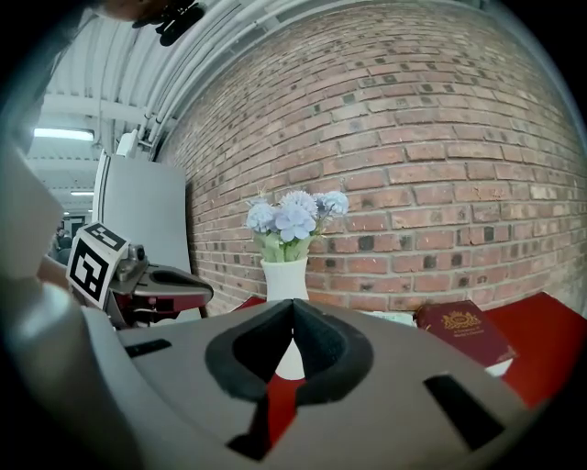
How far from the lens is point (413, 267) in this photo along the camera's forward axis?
0.961 feet

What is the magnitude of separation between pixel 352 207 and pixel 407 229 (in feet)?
0.518

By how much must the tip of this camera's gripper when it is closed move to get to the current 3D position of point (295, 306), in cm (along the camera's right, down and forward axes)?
(0.9, -0.1, -1.3)

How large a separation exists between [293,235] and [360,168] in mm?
309

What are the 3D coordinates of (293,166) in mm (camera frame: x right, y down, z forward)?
(1, -229, 444)

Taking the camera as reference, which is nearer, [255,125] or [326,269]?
[326,269]

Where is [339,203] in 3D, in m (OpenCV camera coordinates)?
(0.073, -0.048, 0.207)

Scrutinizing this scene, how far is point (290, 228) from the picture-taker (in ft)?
0.591

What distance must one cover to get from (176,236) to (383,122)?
1.098 m

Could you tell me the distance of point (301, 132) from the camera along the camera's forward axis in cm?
41.8

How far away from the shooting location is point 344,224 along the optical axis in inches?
14.92

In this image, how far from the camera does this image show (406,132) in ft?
0.873

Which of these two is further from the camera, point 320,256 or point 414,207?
point 320,256

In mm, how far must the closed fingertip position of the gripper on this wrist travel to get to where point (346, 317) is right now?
53

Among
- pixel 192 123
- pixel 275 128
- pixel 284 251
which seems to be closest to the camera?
pixel 284 251

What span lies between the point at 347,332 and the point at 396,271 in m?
0.369

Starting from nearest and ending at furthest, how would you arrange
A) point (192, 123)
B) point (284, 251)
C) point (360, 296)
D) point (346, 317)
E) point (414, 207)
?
point (346, 317)
point (284, 251)
point (414, 207)
point (360, 296)
point (192, 123)

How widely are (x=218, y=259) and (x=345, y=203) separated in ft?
2.324

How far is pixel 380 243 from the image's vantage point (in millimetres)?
335

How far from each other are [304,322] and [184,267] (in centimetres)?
95.6

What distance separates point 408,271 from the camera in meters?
0.299

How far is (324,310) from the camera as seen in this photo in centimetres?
8.0

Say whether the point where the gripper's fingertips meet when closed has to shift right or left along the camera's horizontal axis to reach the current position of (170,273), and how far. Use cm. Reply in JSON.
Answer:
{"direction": "left", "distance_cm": 18.9}

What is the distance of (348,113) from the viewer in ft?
1.104

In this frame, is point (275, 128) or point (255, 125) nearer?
point (275, 128)

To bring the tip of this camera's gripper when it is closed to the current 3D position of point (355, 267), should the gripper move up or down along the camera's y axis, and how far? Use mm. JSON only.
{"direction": "down", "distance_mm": 43}

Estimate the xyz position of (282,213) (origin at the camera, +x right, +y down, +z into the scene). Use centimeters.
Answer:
(-1.4, -2.7, 18.0)
